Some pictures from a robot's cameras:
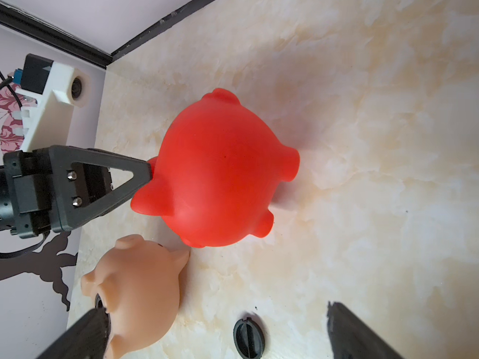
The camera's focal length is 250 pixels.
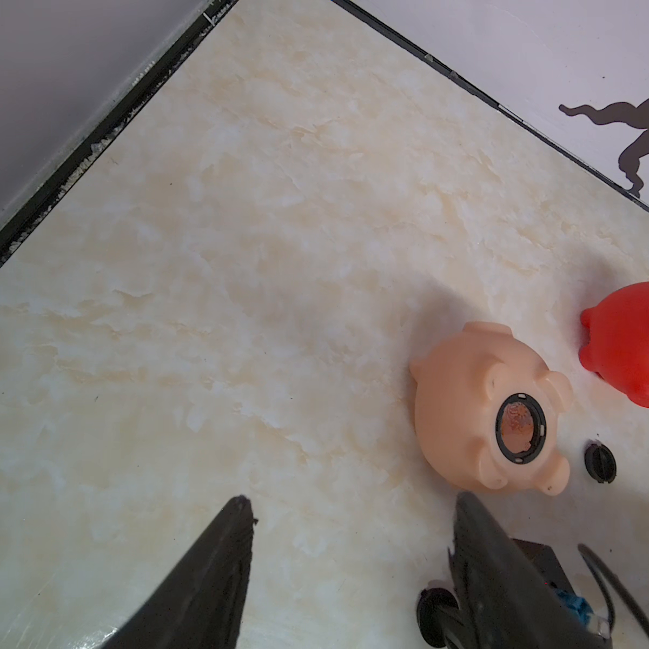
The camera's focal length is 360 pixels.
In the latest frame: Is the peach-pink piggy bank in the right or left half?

right

